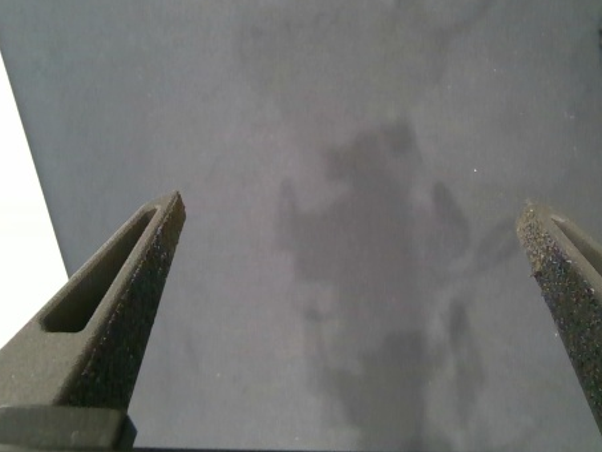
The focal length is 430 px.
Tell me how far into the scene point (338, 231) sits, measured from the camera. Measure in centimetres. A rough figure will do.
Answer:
about 31cm
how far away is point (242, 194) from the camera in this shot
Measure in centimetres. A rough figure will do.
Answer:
about 32cm
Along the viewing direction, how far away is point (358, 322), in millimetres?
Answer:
about 326mm
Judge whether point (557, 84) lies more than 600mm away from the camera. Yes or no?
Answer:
no
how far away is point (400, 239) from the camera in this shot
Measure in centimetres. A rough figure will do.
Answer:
about 31cm
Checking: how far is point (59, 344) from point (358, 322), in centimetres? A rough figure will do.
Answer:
about 27cm
